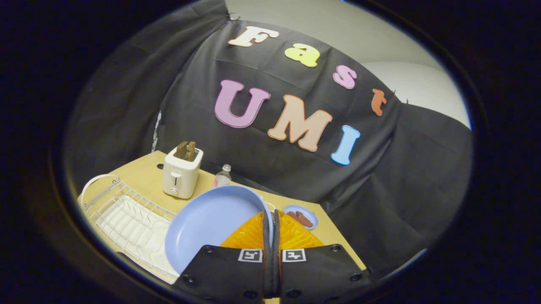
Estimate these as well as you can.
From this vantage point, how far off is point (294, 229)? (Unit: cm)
~9.6 centimeters
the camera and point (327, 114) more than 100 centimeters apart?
no
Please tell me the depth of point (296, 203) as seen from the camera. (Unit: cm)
~76.5 centimeters
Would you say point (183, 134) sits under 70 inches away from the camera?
yes
